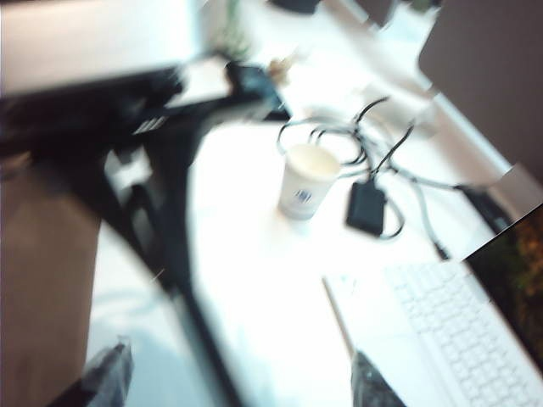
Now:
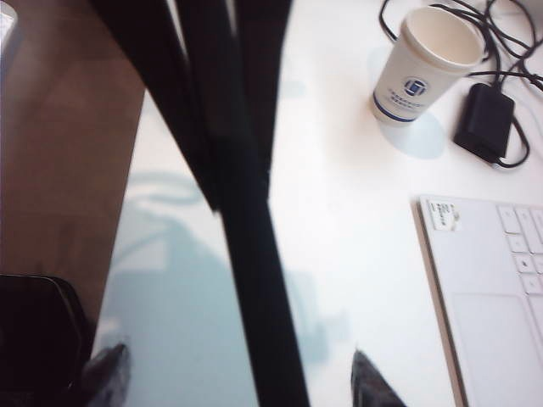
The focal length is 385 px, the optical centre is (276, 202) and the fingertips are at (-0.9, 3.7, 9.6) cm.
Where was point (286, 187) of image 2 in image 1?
[221, 281]
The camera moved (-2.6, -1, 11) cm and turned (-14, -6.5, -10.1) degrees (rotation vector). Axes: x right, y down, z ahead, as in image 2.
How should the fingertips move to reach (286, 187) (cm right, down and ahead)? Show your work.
Match in image 1: (221, 281)
Lens distortion: small
With the camera's turn undone = (221, 281) rotated by (14, 6.5, 10.1) degrees = (261, 179)
Disparity in x = 261 - 286 = -25 px
Pixels from centre = 261 - 276 = -15 px
Depth = (focal length * move right - pixels from centre * move ahead) / disparity = (385 * (-2.6) - (-15) * 11) / (-25) = (-1001 - (-165)) / (-25) = -836 / (-25) = 33.4 cm
Right of the camera = (x - centre x) * depth / focal length = (286 - 276) * 33.4 / 385 = 0.9 cm
Down from the camera = (y - centre y) * depth / focal length = (187 - 202) * 33.4 / 385 = -1.3 cm
Offset = (right, down, depth) - fingertips = (0.9, -1.3, 33.4) - (-0.9, 3.7, 9.6) = (1.8, -5.0, 23.8) cm
If I closed now, would that point be between the fingertips? no
